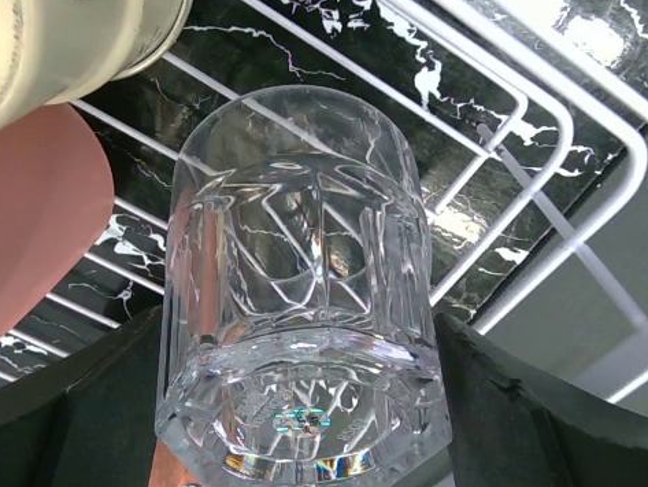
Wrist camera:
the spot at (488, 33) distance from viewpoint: 188 millimetres.
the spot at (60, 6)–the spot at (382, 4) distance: 119 millimetres.
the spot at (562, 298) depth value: 241 millimetres.
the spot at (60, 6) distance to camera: 95 millimetres.
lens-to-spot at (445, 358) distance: 135 millimetres.
